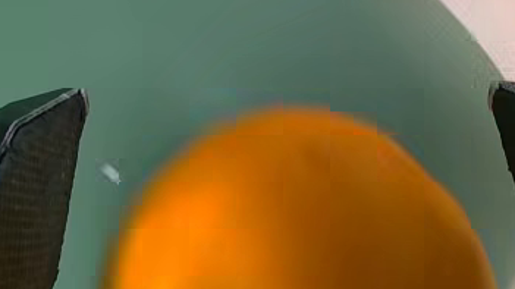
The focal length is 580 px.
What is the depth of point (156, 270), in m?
0.091
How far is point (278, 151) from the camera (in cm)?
10.3
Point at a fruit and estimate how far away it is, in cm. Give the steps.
Pixel: (222, 283)
Endpoints: (109, 262), (486, 262)
Span in the image = 486 − 109 = 377 px
Physical span ≈ 6.2 cm
Distance from the camera = focal length × physical span ÷ span in the image = 580 × 6.2 ÷ 377 = 9.5 cm
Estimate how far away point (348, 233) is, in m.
0.096
